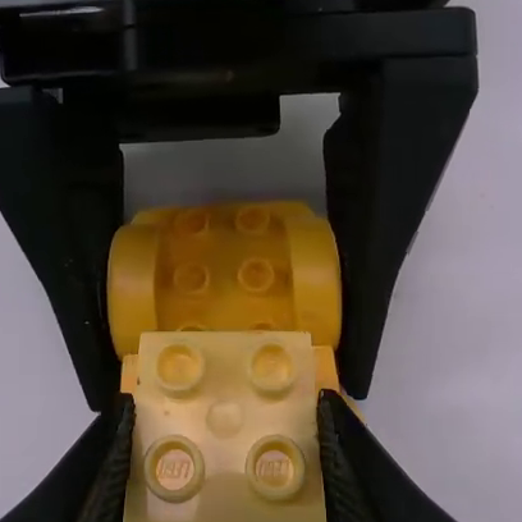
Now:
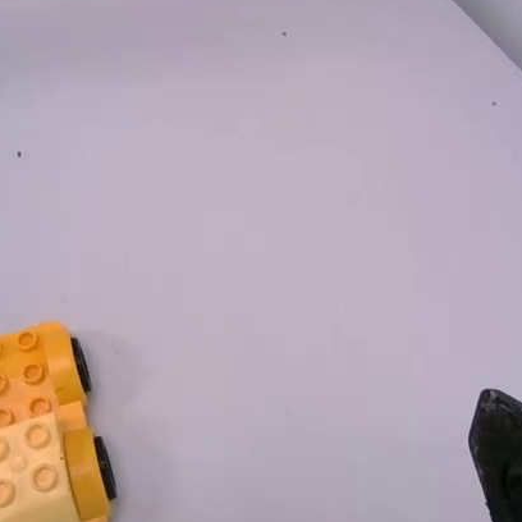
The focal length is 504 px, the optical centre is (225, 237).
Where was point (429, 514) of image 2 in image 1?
out of view
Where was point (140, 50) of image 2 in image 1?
out of view
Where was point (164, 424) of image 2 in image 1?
[464, 439]
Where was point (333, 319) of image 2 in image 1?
out of view
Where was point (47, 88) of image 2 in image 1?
out of view
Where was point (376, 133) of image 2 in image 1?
out of view
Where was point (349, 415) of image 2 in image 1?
out of view
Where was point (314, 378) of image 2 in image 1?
out of view
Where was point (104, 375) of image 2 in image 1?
hidden
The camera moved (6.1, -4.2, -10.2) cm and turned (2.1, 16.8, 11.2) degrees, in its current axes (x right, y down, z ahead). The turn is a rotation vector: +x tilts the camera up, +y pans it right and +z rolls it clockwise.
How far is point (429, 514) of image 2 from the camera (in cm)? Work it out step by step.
Same point in image 1: out of view, so can't triangulate
Depth by eye: about 23.1 cm
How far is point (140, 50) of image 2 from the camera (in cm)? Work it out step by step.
Same point in image 1: out of view, so can't triangulate
Depth by eye: about 37.8 cm
